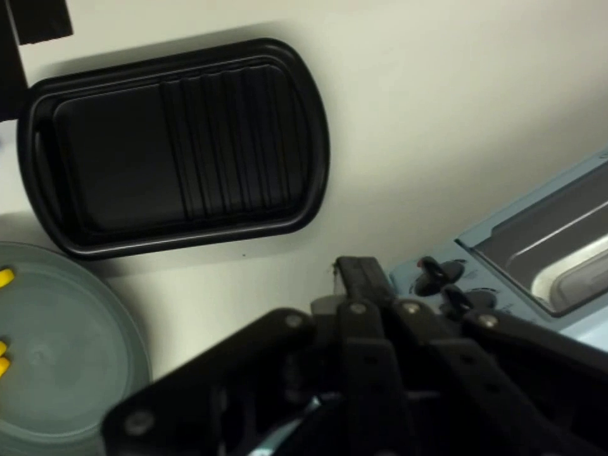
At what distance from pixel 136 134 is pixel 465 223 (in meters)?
0.305

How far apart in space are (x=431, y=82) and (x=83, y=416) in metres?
0.470

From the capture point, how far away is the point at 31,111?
0.375m

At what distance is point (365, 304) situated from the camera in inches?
5.13

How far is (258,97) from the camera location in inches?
15.58

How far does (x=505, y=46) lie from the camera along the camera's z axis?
0.389 m

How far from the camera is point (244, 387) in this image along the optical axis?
99mm

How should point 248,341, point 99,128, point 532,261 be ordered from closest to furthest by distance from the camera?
point 248,341 → point 532,261 → point 99,128

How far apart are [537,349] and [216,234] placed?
1.070 ft

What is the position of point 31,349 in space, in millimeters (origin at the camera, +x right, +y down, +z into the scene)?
(-279, 125, 457)

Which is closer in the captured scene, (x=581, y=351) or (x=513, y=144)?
(x=581, y=351)

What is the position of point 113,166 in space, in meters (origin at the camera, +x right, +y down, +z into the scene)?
(-0.174, -0.056, 0.413)

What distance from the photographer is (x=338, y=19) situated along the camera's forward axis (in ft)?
1.257

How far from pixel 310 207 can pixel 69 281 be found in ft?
0.806

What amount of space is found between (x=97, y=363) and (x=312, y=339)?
16.33 inches

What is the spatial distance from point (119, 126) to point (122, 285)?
0.506ft

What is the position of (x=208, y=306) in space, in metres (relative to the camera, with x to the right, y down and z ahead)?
(-0.094, 0.078, 0.451)

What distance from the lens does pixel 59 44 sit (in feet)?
1.273

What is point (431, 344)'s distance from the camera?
0.350 ft

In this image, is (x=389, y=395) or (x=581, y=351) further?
(x=581, y=351)

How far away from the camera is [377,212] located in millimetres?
426

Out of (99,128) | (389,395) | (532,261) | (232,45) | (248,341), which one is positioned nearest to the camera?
(389,395)

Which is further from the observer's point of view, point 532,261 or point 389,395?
point 532,261
